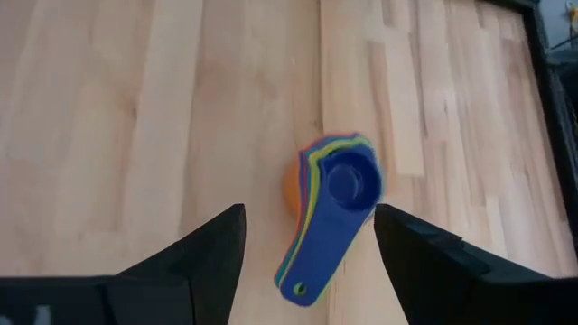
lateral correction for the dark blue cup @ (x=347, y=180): right
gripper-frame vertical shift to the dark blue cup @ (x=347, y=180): down: 4 cm
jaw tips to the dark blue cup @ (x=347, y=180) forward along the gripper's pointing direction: 13 cm
